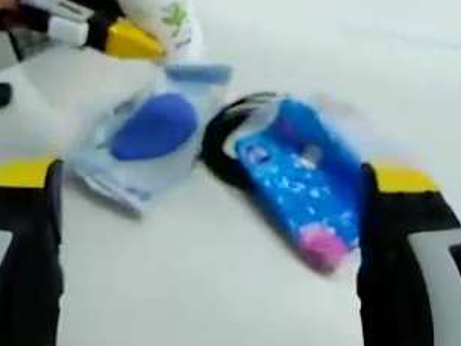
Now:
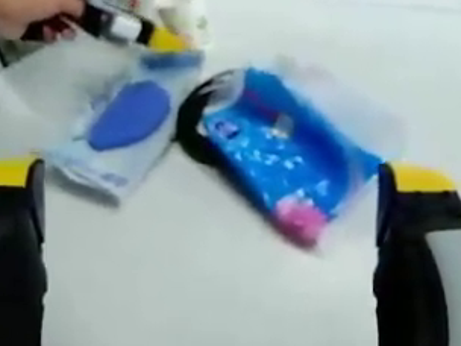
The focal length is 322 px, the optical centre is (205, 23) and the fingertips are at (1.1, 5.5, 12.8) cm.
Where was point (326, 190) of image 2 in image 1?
[349, 221]
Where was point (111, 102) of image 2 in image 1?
[136, 111]
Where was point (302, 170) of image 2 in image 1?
[327, 200]
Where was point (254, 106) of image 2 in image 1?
[285, 135]
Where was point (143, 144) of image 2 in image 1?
[168, 159]
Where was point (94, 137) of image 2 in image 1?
[118, 146]
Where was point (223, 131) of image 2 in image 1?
[253, 155]
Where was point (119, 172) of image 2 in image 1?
[142, 185]
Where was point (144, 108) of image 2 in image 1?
[170, 122]
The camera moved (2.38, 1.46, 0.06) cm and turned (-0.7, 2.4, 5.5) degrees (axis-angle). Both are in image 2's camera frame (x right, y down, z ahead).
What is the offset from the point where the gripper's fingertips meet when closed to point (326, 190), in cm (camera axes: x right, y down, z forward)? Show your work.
In image 1: (349, 221)
Lens distortion: too large to triangulate
Estimated depth ≈ 17.4 cm
Right of the camera ≈ 7.7 cm
Down from the camera ≈ 10.6 cm
From the fingertips = (right, down, depth) − fingertips = (7.7, 10.6, 17.4) − (1.1, 5.5, 12.8) = (6.6, 5.1, 4.6) cm
Would the fingertips close on that exact spot? no
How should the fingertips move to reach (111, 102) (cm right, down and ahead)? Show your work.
In image 1: (136, 111)
Lens distortion: too large to triangulate
Estimated depth ≈ 34.9 cm
Right of the camera ≈ -10.7 cm
Down from the camera ≈ 9.0 cm
From the fingertips = (right, down, depth) − fingertips = (-10.7, 9.0, 34.9) − (1.1, 5.5, 12.8) = (-11.8, 3.5, 22.1) cm
Would the fingertips close on that exact spot? no
